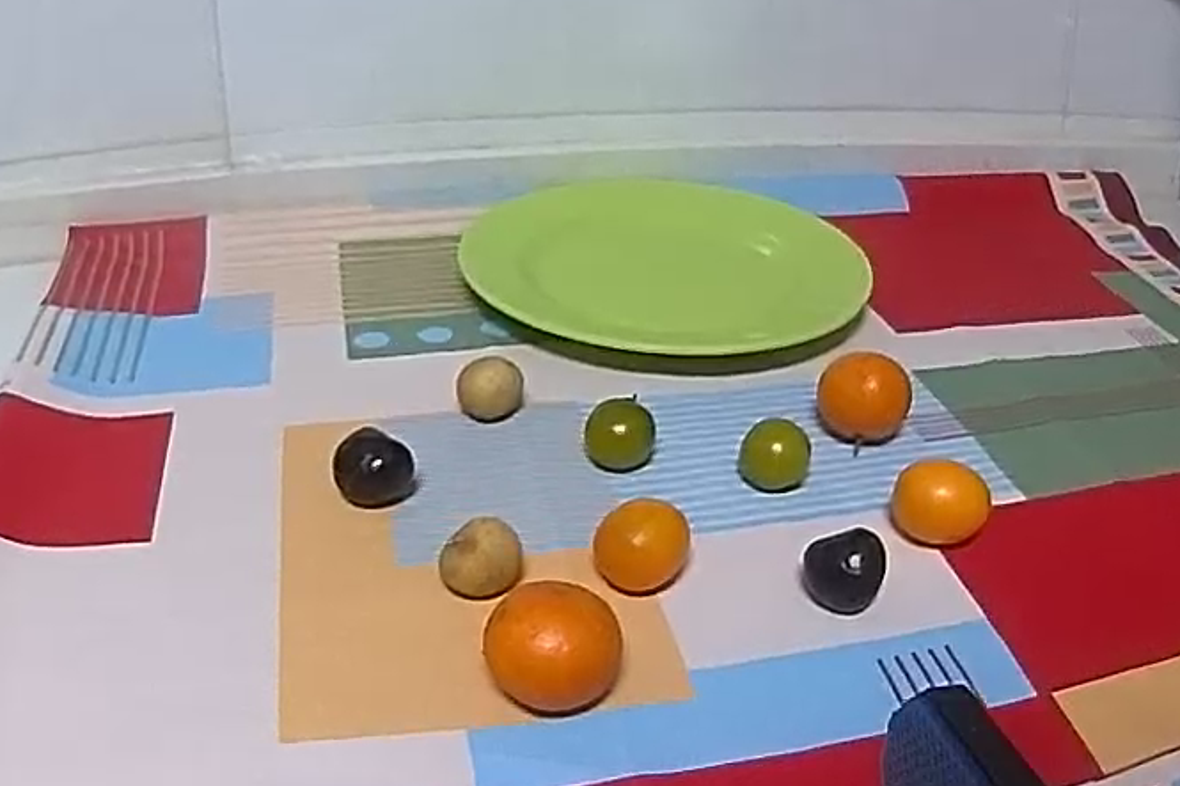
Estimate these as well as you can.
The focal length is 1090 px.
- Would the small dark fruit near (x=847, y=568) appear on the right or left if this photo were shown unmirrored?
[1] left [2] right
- [2] right
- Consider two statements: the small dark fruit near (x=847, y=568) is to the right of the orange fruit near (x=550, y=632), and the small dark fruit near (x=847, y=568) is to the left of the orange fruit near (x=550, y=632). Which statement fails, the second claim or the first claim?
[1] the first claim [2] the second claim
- [2] the second claim
